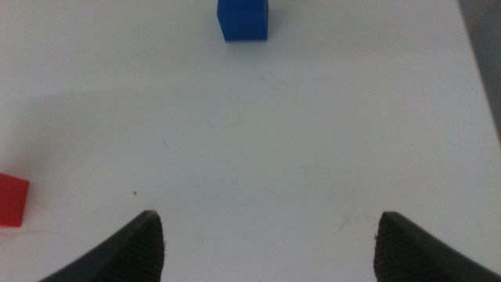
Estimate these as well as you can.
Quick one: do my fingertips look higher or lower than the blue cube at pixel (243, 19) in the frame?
In the frame, the fingertips appear lower than the blue cube at pixel (243, 19).
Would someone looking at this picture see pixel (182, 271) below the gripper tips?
Yes.
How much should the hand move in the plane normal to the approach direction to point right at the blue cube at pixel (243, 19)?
Slide 1.4cm left and 6.5cm up.
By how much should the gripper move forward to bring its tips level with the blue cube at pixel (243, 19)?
I'd say 29.4cm.
